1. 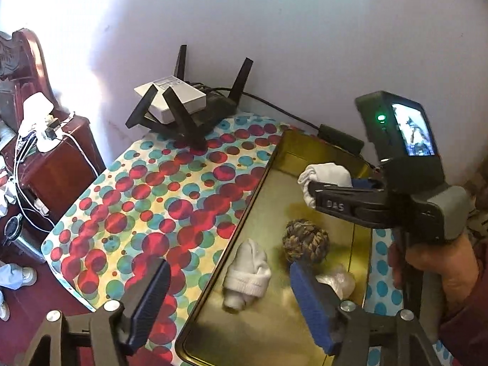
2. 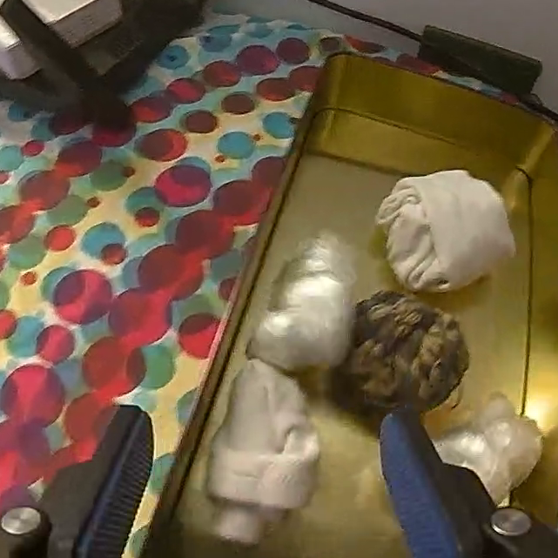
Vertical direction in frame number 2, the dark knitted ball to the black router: up.
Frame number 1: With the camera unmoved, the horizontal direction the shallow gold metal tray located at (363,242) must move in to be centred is left.
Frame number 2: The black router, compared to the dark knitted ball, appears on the left side in the image.
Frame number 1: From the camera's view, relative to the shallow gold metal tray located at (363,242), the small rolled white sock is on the left.
